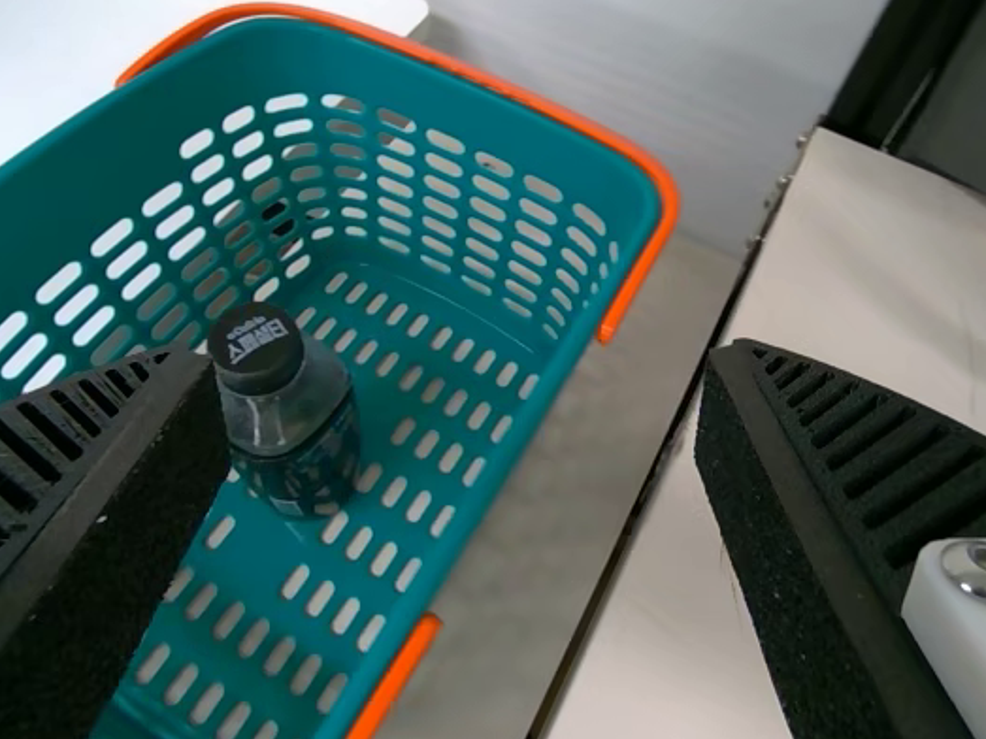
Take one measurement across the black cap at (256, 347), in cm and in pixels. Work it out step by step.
True span ≈ 4.2 cm
Endpoints: (238, 305), (274, 390)
Span in the image = √((274 - 238)² + (390 - 305)²) = 92 px
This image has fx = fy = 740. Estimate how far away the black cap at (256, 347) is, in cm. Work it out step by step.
Distance = focal length · true span / span in the image = 740 · 4.2 / 92 = 33.8 cm
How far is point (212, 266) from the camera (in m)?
0.444
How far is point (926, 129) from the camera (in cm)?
42.3
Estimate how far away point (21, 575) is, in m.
0.071
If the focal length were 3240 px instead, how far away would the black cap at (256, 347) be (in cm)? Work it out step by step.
Distance = focal length · true span / span in the image = 3240 · 4.2 / 92 = 147.9 cm
